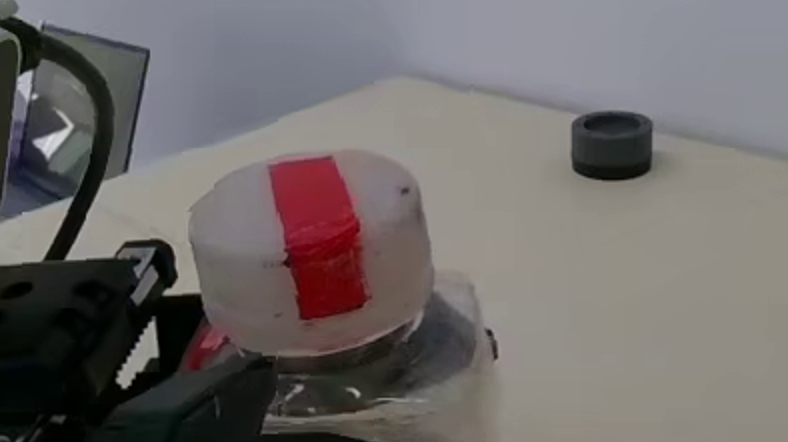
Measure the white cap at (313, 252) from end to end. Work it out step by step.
Physical span ≈ 4.0 cm
Edges: (199, 275), (427, 231)
Apparent span = √((427 − 199)² + (275 − 231)²) = 232 px
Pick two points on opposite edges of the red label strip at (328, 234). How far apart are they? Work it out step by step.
Physical span ≈ 1.2 cm
Edges: (285, 243), (359, 228)
Apparent span = √((359 − 285)² + (243 − 228)²) = 76 px
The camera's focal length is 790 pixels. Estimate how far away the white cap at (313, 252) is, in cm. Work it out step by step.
Depth = focal length × physical span ÷ apparent span = 790 × 4.0 ÷ 232 = 13.6 cm
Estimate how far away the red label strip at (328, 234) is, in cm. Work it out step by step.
Depth = focal length × physical span ÷ apparent span = 790 × 1.2 ÷ 76 = 12.5 cm
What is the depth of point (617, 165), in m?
0.61
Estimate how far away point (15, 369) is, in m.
0.13
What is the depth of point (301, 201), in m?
0.13
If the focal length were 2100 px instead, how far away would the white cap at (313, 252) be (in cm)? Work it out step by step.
Depth = focal length × physical span ÷ apparent span = 2100 × 4.0 ÷ 232 = 36.2 cm
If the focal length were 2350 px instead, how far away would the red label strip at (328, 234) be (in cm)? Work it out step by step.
Depth = focal length × physical span ÷ apparent span = 2350 × 1.2 ÷ 76 = 37.1 cm
